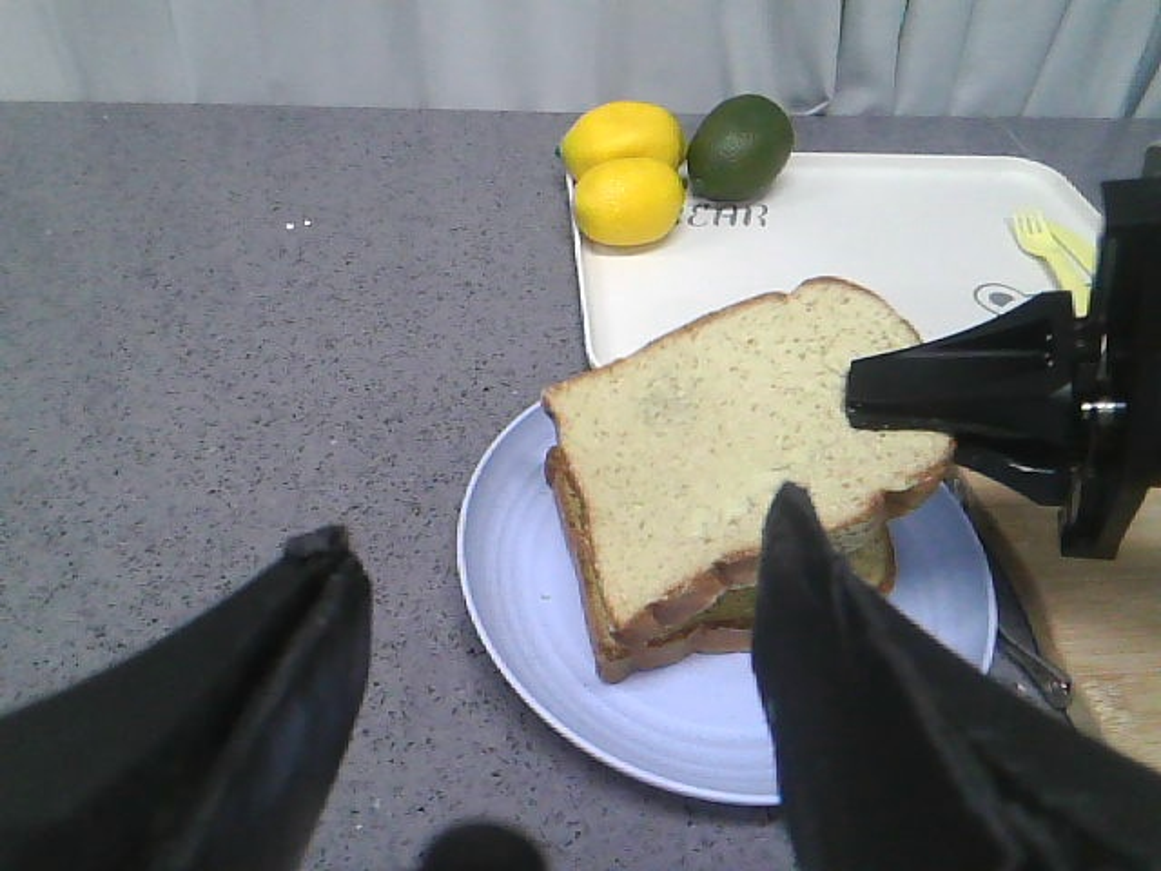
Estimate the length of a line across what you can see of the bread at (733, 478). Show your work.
Actual size: about 13.8 cm
Edge pixels: (565, 530), (882, 432)
Size in pixels = sqrt((882 - 565)^2 + (530 - 432)^2) = 332 px
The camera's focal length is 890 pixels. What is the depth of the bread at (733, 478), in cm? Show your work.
Distance = focal length * actual size / size in pixels = 890 * 13.8 / 332 = 37.0 cm
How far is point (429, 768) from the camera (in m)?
0.332
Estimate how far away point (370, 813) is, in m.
0.319
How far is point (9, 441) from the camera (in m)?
0.440
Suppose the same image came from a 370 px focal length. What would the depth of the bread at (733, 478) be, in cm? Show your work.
Distance = focal length * actual size / size in pixels = 370 * 13.8 / 332 = 15.4 cm
